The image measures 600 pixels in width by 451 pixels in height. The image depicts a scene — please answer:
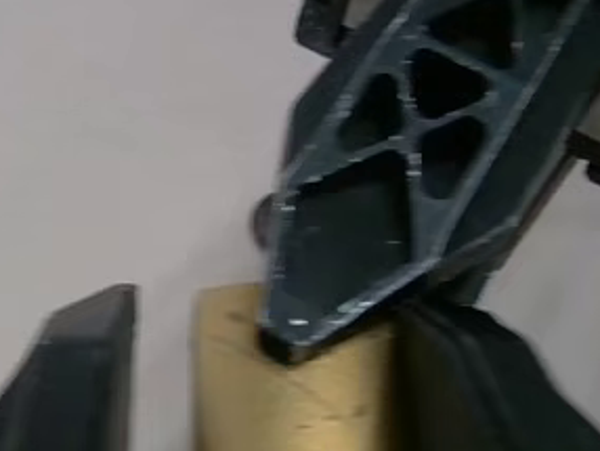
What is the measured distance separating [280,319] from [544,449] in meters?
0.029

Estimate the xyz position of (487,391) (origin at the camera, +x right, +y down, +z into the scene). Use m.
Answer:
(0.017, 0.015, 0.079)

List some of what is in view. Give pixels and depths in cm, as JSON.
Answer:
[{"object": "brass padlock", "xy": [296, 422], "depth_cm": 8.4}]

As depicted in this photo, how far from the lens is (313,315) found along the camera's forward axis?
8.8 cm

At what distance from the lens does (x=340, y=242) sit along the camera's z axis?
3.57 inches

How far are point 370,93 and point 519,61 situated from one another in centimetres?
1.7

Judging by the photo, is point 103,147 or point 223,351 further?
point 103,147

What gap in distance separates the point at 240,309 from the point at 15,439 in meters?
0.029

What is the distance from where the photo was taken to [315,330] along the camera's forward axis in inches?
3.42

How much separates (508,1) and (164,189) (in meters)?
0.189

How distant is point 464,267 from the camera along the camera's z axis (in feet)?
0.307

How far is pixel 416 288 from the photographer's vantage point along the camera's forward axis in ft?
0.297

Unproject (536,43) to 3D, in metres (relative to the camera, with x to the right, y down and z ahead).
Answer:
(0.027, -0.021, 0.100)

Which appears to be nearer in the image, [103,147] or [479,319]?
[479,319]

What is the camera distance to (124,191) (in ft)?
0.898

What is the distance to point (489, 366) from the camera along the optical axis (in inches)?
3.25

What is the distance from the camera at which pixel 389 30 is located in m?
0.099
